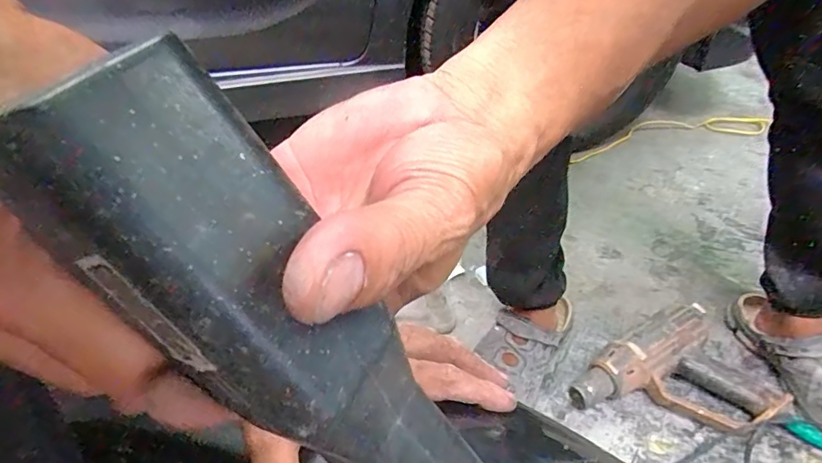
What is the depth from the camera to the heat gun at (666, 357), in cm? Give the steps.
Edges: (583, 371), (792, 403)
Physical span parallel to the image plane ≈ 28.9 cm
Span in the image = sqrt((792 - 583)^2 + (403 - 371)^2) = 211 px
Focal length ≈ 490 px
Distance = focal length * physical span / span in the image = 490 * 28.9 / 211 = 67.1 cm
